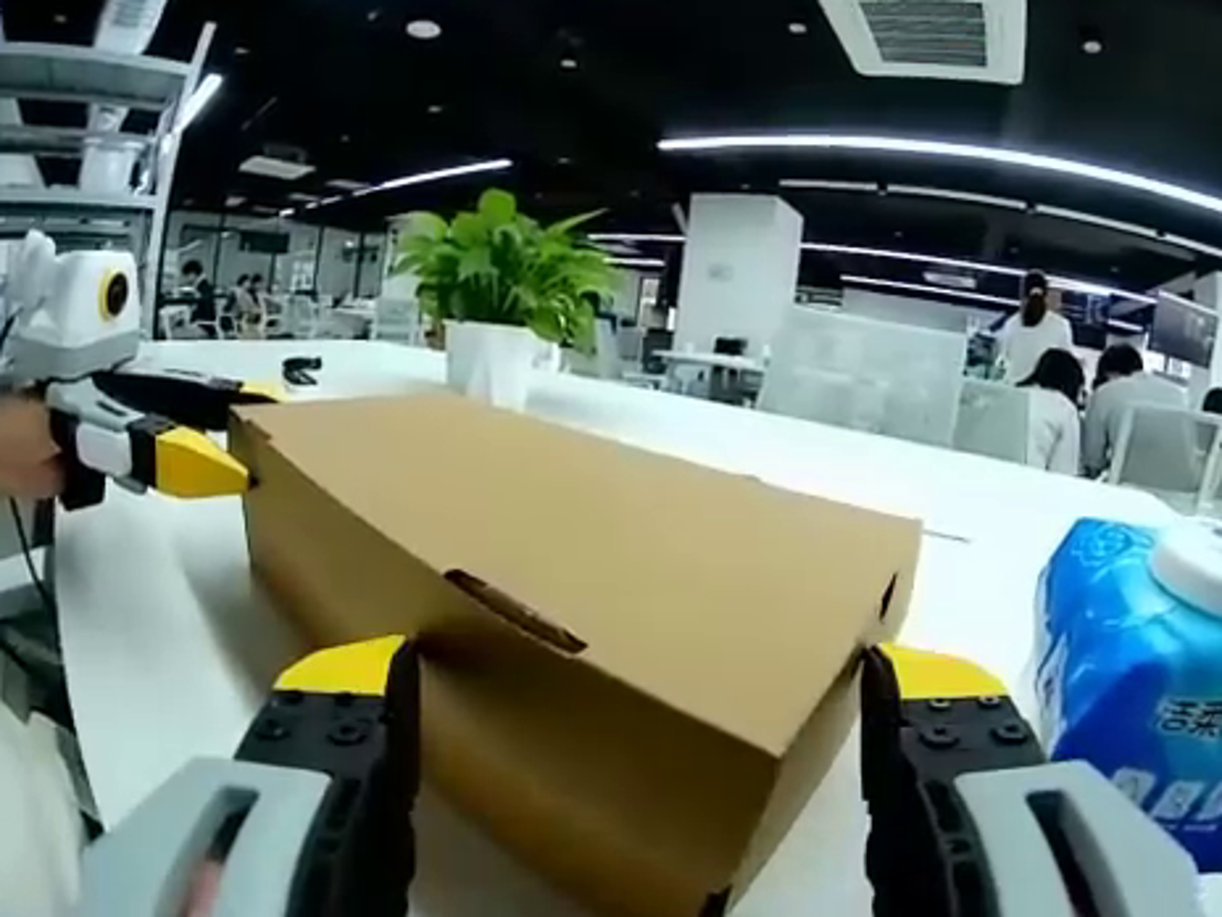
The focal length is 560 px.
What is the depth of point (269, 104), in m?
3.537
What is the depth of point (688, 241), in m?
5.720
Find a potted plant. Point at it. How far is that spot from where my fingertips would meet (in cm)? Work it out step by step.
Where the fingertips would meet: pixel (668, 625), depth ≈ 12.8 cm
Potted plant: pixel (509, 283), depth ≈ 79.3 cm
Ahead = object depth − fingertip depth = 79.3 − 12.8 = 66.5 cm
Right of the fingertips ≈ -17.8 cm
Down from the fingertips ≈ -22.7 cm
Total distance = √(ahead² + right² + down²) = √(66.5² + (-17.8)² + (-22.7)²) = 72.5 cm
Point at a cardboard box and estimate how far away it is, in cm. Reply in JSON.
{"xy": [643, 625], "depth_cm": 10.4}
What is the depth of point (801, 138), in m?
3.698
